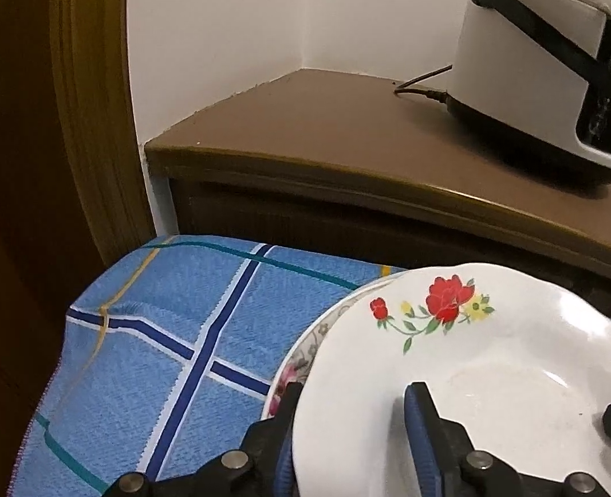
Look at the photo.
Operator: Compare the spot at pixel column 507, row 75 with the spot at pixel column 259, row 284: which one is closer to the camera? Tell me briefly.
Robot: Going with the spot at pixel column 259, row 284.
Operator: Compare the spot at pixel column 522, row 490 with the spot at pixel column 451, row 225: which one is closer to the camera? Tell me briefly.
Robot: Going with the spot at pixel column 522, row 490.
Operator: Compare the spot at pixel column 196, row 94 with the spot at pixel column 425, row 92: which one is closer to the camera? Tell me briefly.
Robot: Going with the spot at pixel column 196, row 94.
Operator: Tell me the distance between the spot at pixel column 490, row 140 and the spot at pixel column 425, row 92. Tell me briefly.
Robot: About 18.9 centimetres, straight-line.
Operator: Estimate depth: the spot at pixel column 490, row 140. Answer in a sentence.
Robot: I'd say 27.6 centimetres.
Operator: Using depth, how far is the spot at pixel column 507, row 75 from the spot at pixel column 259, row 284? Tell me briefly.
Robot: About 25.2 centimetres.
